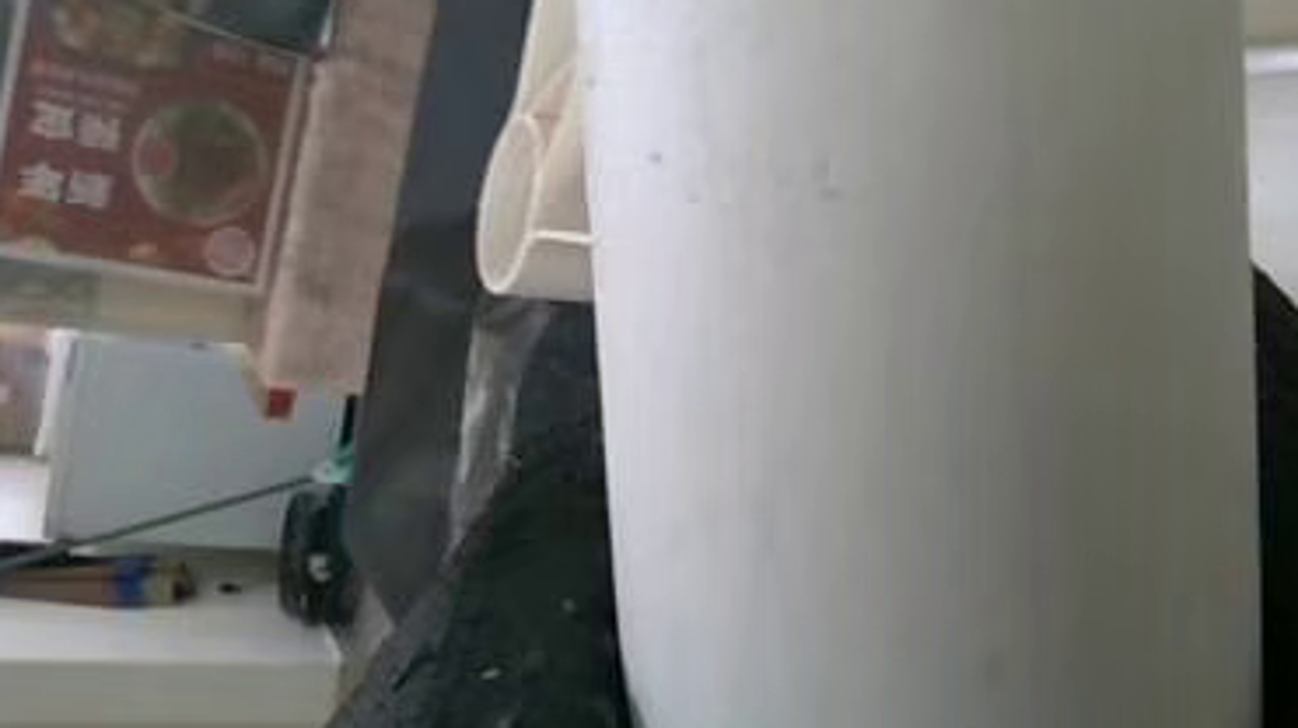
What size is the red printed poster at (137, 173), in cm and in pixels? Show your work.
Real size ≈ 16.5 cm
Opposite edges: (119, 267), (167, 19)
Size in the image = sqrt((167 - 119)^2 + (267 - 19)^2) = 253 px
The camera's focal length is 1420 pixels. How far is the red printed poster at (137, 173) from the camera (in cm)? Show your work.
Distance from the camera = focal length * real size / size in the image = 1420 * 16.5 / 253 = 92.6 cm
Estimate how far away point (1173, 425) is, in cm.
5.9
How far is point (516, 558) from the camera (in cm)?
6.9
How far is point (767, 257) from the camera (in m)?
0.058
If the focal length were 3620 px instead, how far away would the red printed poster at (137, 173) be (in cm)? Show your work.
Distance from the camera = focal length * real size / size in the image = 3620 * 16.5 / 253 = 236.1 cm
